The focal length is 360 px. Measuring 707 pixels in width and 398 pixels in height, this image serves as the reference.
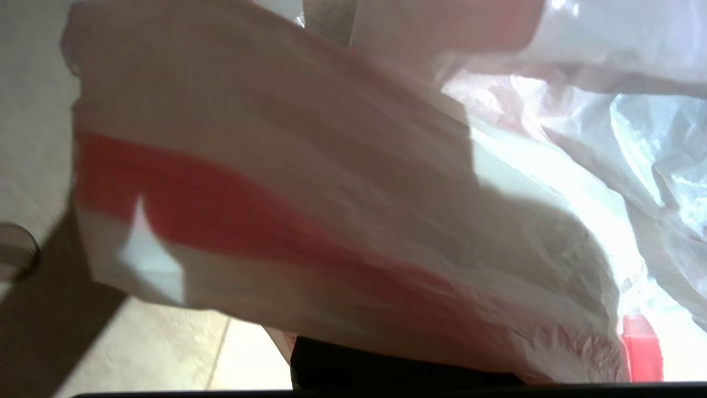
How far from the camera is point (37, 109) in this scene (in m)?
0.35

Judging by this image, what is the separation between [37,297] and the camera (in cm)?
35.9

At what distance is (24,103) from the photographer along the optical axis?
34.7 cm

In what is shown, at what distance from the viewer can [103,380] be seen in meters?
0.37

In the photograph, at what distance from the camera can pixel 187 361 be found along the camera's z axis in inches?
14.84

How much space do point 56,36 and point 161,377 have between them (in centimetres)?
35.3

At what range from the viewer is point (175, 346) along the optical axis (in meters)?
0.37

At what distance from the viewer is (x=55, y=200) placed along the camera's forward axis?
0.35 m

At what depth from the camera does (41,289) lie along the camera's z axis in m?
0.36

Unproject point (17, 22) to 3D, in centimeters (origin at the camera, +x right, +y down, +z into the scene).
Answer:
(-31.5, -16.8, 34.0)

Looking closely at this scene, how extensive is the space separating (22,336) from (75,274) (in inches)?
3.23

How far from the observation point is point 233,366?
0.38 meters

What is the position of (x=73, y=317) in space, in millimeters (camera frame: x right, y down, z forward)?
(-282, 115, 362)

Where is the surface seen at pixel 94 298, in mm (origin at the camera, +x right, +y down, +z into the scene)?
(-261, 97, 362)

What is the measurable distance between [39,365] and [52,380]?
0.79 inches

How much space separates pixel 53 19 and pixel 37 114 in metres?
0.09

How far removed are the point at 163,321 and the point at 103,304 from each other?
61 mm
